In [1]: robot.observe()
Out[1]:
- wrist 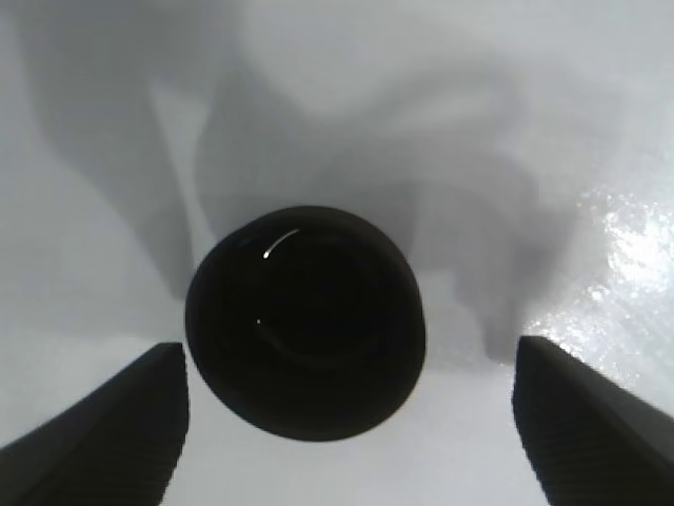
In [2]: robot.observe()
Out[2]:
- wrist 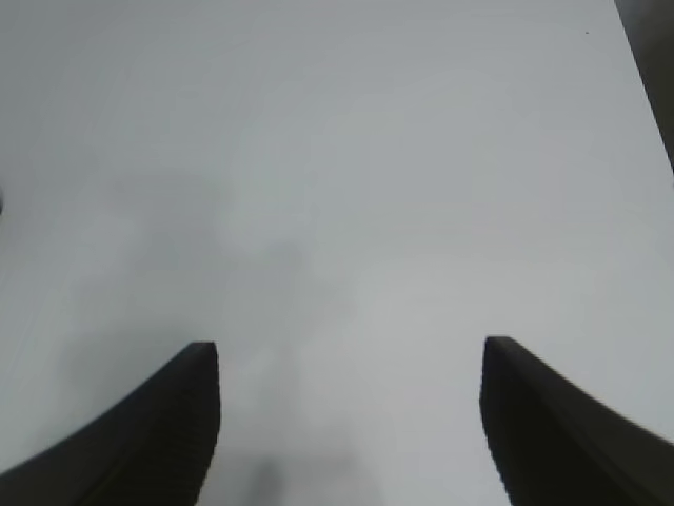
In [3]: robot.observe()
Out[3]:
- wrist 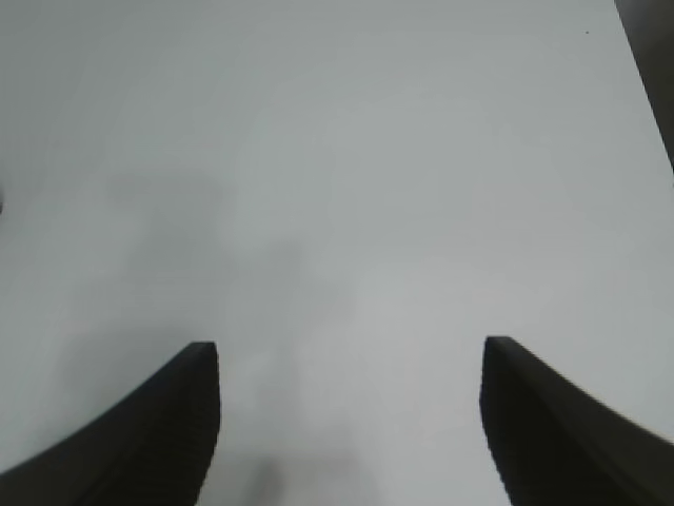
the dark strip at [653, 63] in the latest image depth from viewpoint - 80.9 cm
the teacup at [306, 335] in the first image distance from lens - 14.3 cm
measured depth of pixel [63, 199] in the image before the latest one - 38.8 cm
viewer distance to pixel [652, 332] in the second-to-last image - 34.4 cm
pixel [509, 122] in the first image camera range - 13.2 cm
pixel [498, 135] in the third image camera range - 43.2 cm
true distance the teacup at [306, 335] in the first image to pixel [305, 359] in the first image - 0.7 cm
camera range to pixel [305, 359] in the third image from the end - 14.4 cm
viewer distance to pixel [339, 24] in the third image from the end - 13.1 cm
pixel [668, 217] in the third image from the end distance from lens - 13.4 cm
